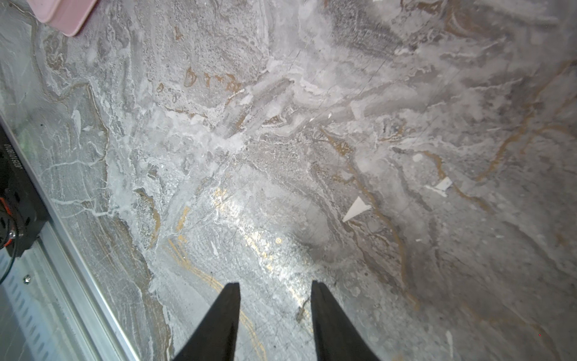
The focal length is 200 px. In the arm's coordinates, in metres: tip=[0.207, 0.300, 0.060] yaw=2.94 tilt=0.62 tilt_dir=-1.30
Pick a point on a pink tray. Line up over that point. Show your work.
Pink tray: pixel (65, 14)
Spot straight below the gripper: (300, 259)
Error right in the image ≈ -0.244 m
Error up in the image ≈ 0.218 m
Image right, in the arm's axes = (cos(yaw), sin(yaw)) = (cos(2.94), sin(2.94)) = (-0.980, 0.200)
Image up, in the arm's axes = (-sin(yaw), cos(yaw)) = (-0.200, -0.980)
Move = error right · image right + error up · image up = -0.244 · (-0.980, 0.200) + 0.218 · (-0.200, -0.980) = (0.196, -0.262) m
Target = tip + move = (0.207, 0.300) + (0.196, -0.262) = (0.403, 0.038) m
Length of the move = √(0.196² + (-0.262)²) = 0.327 m
Lined up before the move (within 0.02 m)? 0.327 ≥ 0.02, so no
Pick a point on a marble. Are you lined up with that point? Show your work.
Marble: pixel (209, 124)
Spot straight below the gripper: (300, 259)
Error right in the image ≈ -0.077 m
Error up in the image ≈ 0.098 m
Image right, in the arm's axes = (cos(yaw), sin(yaw)) = (cos(2.94), sin(2.94)) = (-0.980, 0.200)
Image up, in the arm's axes = (-sin(yaw), cos(yaw)) = (-0.200, -0.980)
Move = error right · image right + error up · image up = -0.077 · (-0.980, 0.200) + 0.098 · (-0.200, -0.980) = (0.056, -0.111) m
Target = tip + move = (0.207, 0.300) + (0.056, -0.111) = (0.263, 0.189) m
Length of the move = √(0.056² + (-0.111)²) = 0.124 m
Lined up (within 0.02 m)? 0.124 ≥ 0.02, so no
